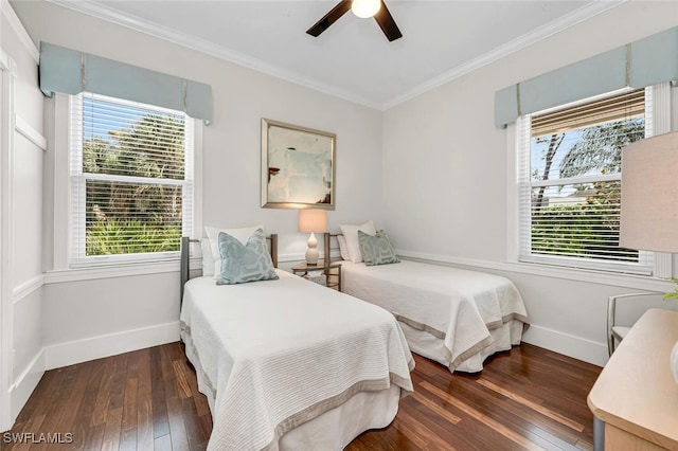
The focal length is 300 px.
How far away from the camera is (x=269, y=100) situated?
3.27 meters

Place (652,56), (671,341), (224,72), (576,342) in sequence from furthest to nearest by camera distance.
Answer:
(224,72)
(576,342)
(652,56)
(671,341)

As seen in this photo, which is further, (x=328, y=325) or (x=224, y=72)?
(x=224, y=72)

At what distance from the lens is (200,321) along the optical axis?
1.83 metres

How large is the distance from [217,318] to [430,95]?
3342mm

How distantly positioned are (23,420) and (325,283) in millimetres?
2323

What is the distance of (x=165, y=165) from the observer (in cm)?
273

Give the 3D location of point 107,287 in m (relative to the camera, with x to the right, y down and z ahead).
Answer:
(-1.90, 0.51, 2.45)

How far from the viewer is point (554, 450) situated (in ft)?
4.81

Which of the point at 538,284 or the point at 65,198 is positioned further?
the point at 538,284

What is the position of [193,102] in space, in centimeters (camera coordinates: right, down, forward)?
(-134, -114, 275)

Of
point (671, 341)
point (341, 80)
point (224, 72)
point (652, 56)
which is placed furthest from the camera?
point (341, 80)

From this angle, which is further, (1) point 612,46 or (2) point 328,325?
(1) point 612,46

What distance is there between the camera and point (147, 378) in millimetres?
2111

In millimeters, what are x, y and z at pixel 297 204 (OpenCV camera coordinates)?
(-486, -240, 3467)

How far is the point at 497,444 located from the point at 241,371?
4.41ft

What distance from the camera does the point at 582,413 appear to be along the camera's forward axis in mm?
1741

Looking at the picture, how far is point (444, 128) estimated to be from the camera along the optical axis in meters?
3.44

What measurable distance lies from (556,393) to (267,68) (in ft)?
12.3

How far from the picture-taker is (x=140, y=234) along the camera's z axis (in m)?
2.62

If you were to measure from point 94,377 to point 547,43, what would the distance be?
4.47 meters

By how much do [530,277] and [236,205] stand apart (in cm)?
290

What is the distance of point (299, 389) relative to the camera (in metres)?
1.32
